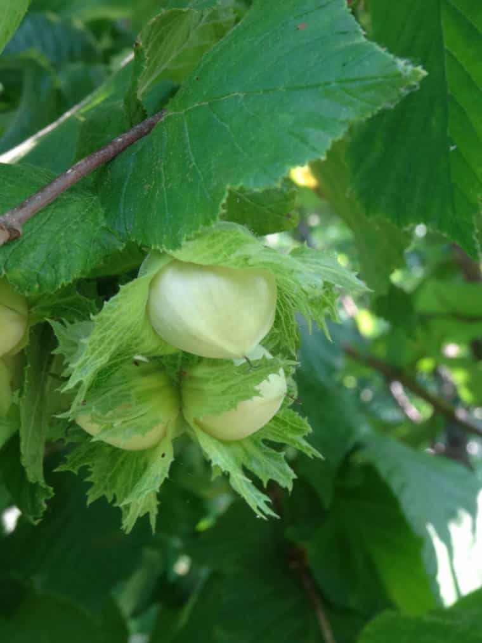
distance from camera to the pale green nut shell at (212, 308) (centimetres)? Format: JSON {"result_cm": 16.7}
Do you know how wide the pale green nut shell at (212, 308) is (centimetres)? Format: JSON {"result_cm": 1.8}
